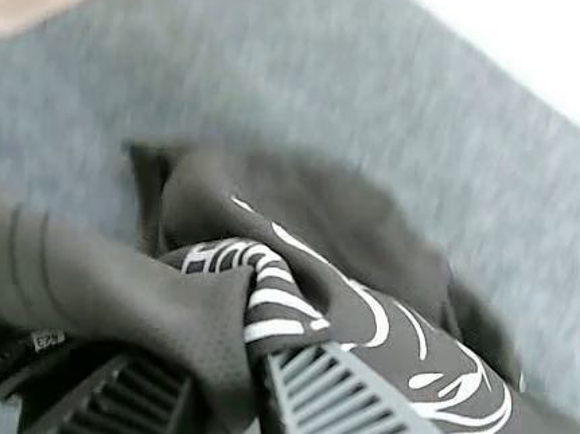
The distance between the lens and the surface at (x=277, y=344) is 111 mm.
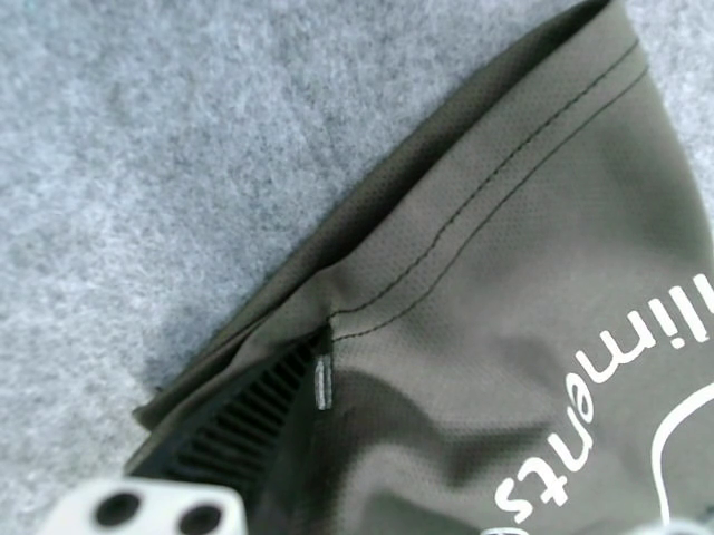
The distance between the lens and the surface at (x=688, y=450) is 174 mm.
